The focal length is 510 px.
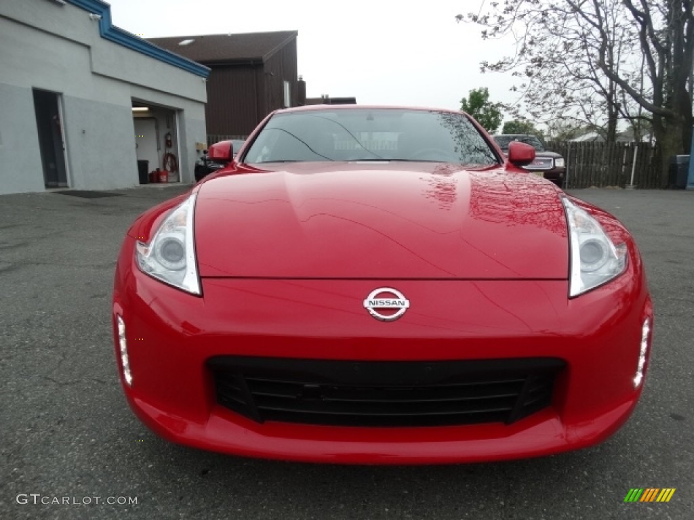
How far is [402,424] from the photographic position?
1.40 meters

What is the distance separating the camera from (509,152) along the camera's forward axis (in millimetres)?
2799

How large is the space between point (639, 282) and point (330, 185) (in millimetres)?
1103

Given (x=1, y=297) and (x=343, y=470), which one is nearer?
(x=343, y=470)

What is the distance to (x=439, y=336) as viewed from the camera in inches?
51.8

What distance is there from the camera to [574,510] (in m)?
1.46

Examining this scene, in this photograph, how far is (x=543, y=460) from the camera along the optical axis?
5.54 feet

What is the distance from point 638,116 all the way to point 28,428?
23.4 m

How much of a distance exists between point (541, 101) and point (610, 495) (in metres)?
23.1

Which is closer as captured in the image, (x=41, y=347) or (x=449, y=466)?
(x=449, y=466)

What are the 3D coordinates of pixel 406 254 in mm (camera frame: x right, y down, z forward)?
(177, -15, 1513)

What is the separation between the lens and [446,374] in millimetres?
1330

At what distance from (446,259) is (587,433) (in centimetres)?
61

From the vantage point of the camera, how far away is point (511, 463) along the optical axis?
168 centimetres

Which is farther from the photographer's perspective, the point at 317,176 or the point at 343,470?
the point at 317,176

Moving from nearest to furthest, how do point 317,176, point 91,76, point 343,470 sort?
point 343,470, point 317,176, point 91,76

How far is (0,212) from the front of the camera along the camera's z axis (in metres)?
7.54

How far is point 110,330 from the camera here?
9.55ft

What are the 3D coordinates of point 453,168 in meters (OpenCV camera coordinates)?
(0.50, -0.42, 2.36)

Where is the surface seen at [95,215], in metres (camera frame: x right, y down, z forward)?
(-3.99, -0.70, 8.04)

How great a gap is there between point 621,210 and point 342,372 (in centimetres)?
979

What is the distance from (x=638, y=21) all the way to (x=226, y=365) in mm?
20564

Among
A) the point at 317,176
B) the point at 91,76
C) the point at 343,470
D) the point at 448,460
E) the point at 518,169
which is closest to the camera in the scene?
the point at 448,460
